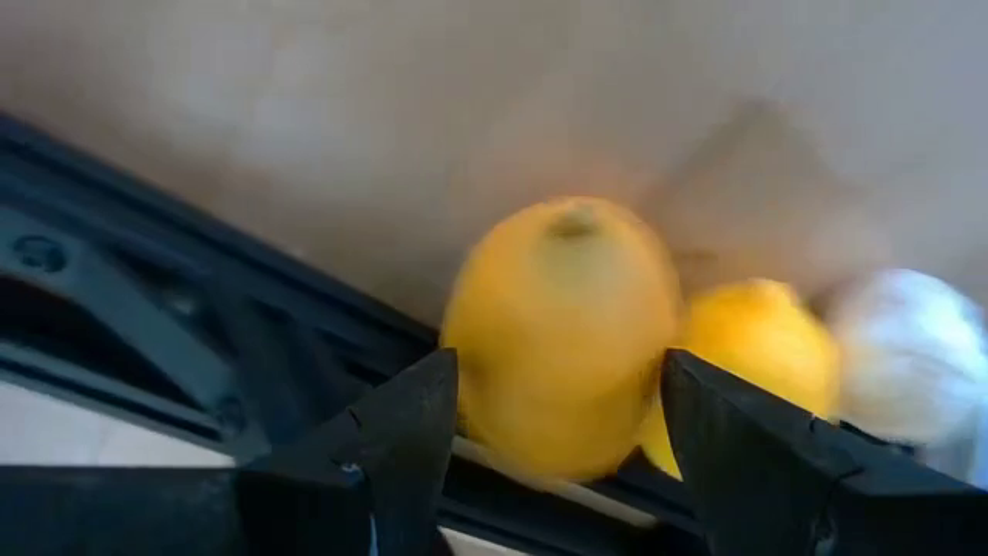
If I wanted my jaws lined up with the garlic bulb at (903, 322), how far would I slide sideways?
Close to 0.103 m right.
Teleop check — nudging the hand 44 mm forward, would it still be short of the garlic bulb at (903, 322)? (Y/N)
N
